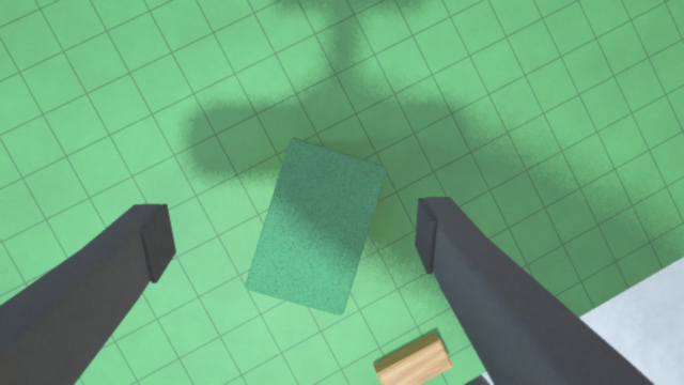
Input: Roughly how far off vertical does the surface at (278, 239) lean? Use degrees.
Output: about 90 deg
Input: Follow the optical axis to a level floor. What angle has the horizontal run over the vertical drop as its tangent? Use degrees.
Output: about 5 deg
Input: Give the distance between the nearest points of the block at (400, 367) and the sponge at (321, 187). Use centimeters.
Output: about 5.2 cm
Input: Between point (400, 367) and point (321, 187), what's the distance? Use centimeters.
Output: about 13.0 cm
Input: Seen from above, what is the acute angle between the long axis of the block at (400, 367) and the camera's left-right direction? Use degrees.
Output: about 26 deg
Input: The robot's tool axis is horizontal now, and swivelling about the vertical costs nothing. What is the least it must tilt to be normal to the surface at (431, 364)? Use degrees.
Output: about 90 deg
